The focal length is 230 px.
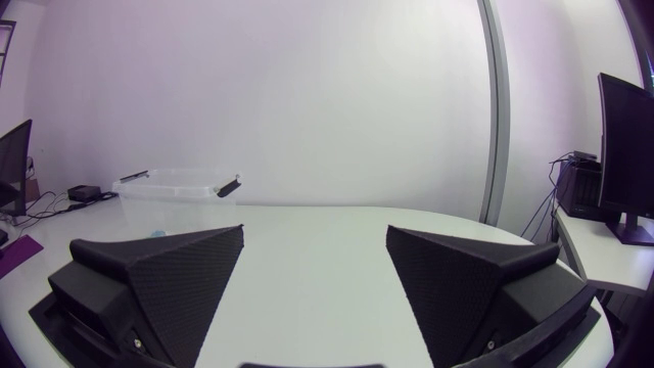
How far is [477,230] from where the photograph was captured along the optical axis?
0.541 metres

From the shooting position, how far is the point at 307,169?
80.3cm

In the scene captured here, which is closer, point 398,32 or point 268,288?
point 268,288

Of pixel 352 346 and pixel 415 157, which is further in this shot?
pixel 415 157

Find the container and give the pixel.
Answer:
(175, 194)

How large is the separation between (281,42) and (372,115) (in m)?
0.407

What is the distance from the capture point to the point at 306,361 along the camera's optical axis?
8.53 inches

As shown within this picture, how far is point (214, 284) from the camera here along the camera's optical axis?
2.84 inches

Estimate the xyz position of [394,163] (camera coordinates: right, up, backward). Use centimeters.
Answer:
(27.5, 3.3, -79.7)

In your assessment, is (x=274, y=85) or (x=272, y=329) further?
(x=274, y=85)

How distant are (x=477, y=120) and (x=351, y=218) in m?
0.647

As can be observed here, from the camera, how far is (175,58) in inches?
28.13

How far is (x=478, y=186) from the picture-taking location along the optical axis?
80.7 centimetres

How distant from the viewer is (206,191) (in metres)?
0.360

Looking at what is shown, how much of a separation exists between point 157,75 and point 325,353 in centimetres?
104.0

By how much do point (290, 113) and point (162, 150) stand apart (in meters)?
0.548

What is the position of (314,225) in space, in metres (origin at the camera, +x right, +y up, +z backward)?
(-0.010, -0.150, -0.647)

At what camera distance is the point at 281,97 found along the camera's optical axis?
29.72 inches
